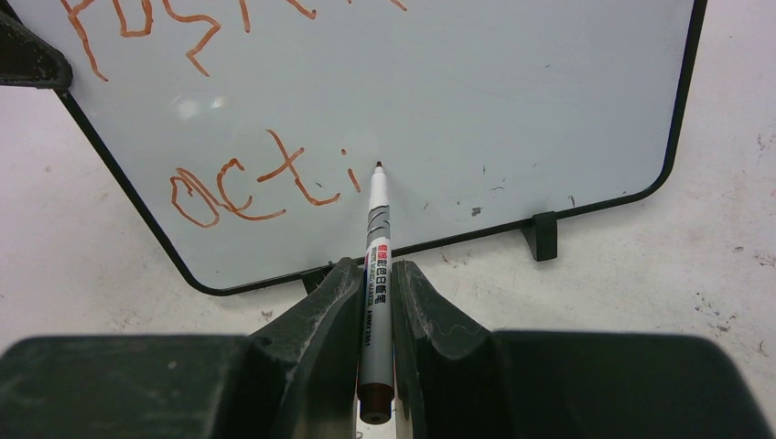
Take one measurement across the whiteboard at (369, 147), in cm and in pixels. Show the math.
True size ≈ 31.0 cm
Edges: (94, 147), (676, 147)
Apparent size = 676 − 94 = 582 px
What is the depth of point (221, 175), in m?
0.211
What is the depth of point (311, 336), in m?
0.076
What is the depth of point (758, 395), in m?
0.205
